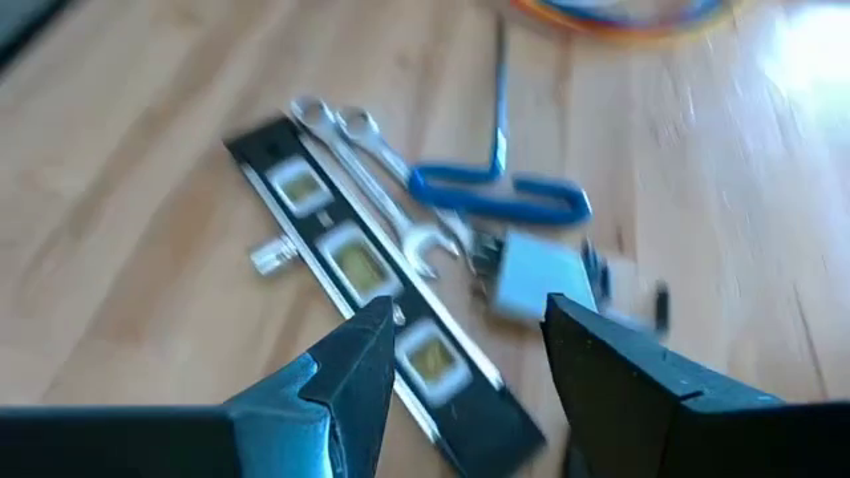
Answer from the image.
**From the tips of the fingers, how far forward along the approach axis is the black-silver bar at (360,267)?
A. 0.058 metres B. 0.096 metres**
B. 0.096 metres

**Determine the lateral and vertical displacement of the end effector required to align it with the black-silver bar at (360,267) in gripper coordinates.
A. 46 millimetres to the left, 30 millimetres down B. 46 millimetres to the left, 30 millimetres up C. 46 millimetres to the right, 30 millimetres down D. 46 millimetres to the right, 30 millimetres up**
A. 46 millimetres to the left, 30 millimetres down

